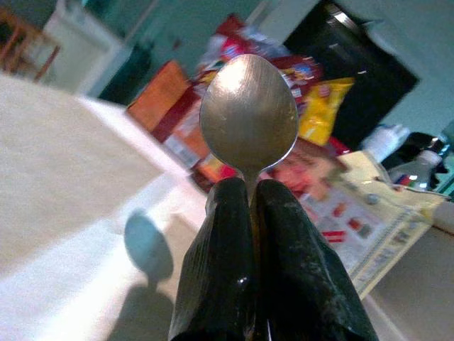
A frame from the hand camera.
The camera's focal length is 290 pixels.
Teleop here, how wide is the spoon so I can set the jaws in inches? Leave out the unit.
1.7
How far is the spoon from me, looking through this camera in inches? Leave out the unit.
4.8
